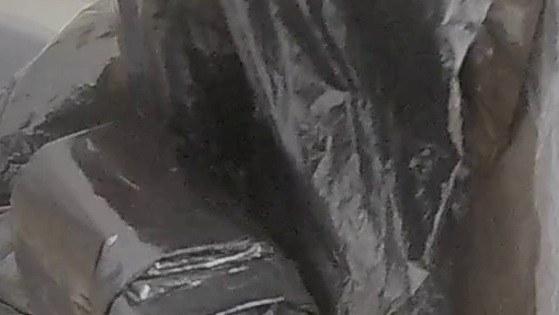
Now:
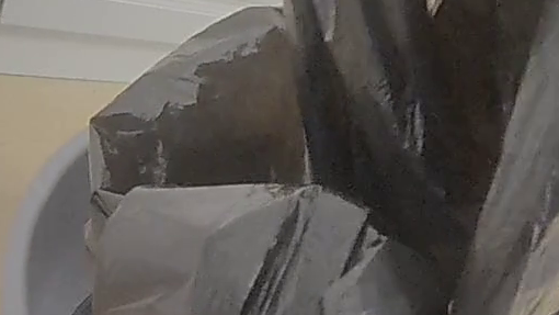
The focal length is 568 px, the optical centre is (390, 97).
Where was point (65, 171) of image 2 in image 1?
out of view
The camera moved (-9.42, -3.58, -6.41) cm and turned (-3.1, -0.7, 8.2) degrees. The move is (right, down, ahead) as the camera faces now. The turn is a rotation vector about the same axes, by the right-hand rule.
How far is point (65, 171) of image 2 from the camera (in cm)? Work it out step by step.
In image 1: out of view, so can't triangulate
Depth ≈ 24.8 cm
